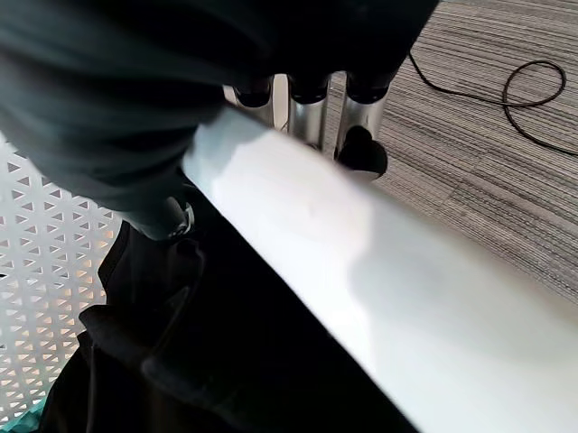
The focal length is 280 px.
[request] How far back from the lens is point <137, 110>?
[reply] I'd say 54mm.
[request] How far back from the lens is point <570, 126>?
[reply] I'd say 462mm.
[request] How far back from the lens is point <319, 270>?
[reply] I'd say 67mm.
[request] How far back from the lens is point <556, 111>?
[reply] I'd say 476mm.
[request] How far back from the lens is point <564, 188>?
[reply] I'd say 448mm.
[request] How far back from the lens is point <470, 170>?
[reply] I'd say 519mm.
